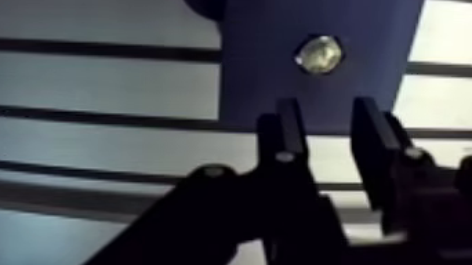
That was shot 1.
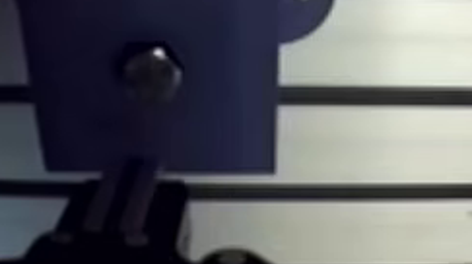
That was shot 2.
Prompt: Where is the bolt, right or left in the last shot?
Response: left

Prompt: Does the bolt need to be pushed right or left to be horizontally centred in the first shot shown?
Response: left

